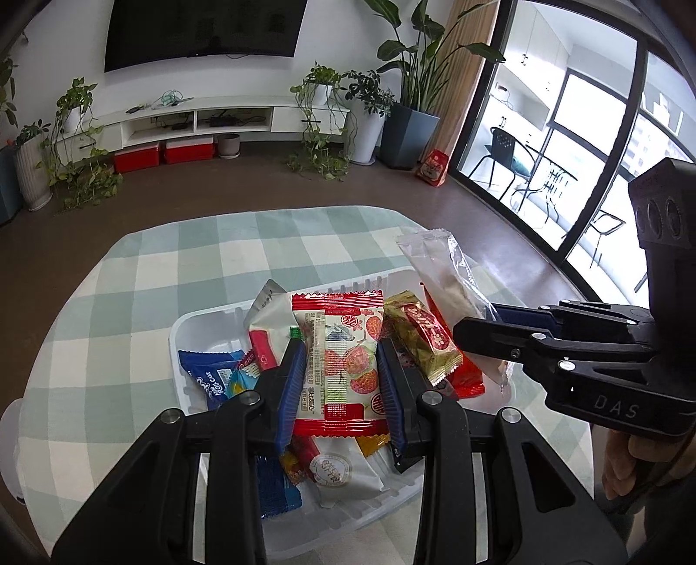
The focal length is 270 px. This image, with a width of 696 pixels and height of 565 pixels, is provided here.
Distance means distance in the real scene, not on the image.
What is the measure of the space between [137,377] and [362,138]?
1.976 meters

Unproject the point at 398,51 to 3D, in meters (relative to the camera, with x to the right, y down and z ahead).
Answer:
(0.357, -1.375, 1.168)

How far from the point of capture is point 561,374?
0.233 feet

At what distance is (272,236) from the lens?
337 millimetres

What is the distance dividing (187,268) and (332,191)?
1346 millimetres

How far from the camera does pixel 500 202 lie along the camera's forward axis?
2.040m

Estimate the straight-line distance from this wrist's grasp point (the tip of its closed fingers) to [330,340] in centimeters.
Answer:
1.9

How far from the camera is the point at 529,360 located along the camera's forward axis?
96mm

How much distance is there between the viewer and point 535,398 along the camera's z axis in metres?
0.238

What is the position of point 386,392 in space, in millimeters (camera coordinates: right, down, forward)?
(17, 40, 89)

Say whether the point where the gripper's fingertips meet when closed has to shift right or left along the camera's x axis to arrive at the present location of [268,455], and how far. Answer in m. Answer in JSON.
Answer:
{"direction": "left", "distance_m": 0.020}

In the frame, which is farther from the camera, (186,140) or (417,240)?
(186,140)

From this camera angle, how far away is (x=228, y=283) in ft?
0.895

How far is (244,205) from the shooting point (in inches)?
48.65

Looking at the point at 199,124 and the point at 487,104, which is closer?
the point at 199,124

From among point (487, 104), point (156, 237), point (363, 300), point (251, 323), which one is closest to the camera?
point (363, 300)

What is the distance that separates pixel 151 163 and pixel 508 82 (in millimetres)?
3528

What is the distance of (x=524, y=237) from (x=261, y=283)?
7.511 ft

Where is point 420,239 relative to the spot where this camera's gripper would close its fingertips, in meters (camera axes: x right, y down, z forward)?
(0.047, -0.058, 0.021)

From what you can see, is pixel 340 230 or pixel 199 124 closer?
pixel 340 230

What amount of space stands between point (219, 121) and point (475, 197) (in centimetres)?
216.1

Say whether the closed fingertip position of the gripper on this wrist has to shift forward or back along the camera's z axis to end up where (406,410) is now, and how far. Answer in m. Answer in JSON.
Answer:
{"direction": "back", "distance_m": 0.057}

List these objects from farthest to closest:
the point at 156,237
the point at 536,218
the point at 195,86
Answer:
the point at 536,218, the point at 195,86, the point at 156,237

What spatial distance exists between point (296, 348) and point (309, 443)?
0.076 metres

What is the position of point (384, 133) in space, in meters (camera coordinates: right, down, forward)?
(0.358, -1.167, 1.919)

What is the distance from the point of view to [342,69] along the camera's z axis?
1.567 metres

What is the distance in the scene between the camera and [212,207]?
117.1 centimetres
